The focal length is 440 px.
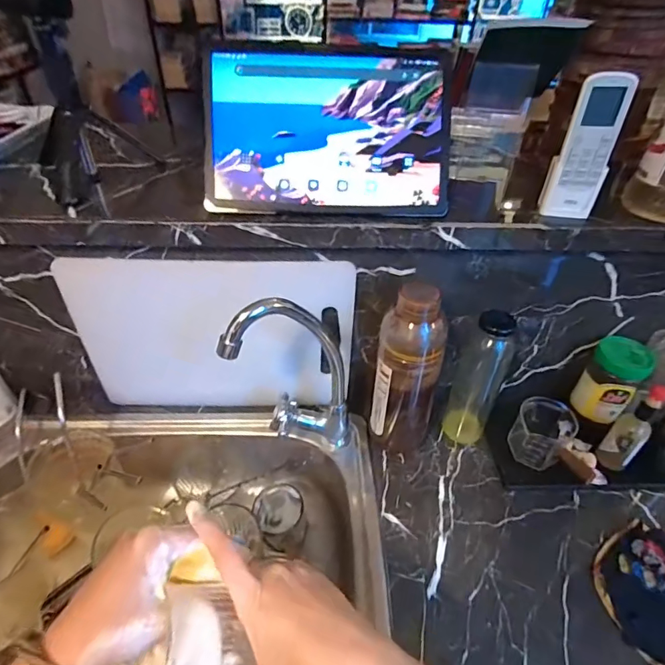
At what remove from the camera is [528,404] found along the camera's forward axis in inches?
22.66

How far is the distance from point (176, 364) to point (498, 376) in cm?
43.4

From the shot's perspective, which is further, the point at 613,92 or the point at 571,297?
the point at 571,297

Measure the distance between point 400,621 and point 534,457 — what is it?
262 millimetres

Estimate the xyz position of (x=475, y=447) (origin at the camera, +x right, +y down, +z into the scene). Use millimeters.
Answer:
(198, 159, 606)

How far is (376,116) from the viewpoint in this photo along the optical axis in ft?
1.488

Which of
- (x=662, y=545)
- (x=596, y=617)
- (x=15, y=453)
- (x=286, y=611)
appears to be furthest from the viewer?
(x=15, y=453)

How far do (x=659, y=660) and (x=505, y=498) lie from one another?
192mm

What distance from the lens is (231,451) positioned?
2.063 feet

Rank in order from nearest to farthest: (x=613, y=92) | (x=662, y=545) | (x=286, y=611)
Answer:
(x=286, y=611) < (x=613, y=92) < (x=662, y=545)

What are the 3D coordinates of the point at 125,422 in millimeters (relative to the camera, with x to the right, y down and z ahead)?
(-292, 127, 622)

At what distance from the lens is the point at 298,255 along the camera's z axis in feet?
1.616

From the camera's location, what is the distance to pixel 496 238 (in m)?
0.475

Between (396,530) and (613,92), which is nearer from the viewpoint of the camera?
(613,92)

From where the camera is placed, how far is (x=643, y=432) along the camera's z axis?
0.533 m

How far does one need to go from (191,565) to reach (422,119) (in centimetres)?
46.1

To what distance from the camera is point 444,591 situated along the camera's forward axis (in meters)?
0.467

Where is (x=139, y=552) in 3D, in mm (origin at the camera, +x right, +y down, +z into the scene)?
(-137, 156, 314)

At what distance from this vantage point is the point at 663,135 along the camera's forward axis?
446mm

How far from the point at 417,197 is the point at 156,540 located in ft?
1.288

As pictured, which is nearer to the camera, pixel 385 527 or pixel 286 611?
pixel 286 611

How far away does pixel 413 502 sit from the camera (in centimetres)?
54.3

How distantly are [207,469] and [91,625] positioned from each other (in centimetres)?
34.3
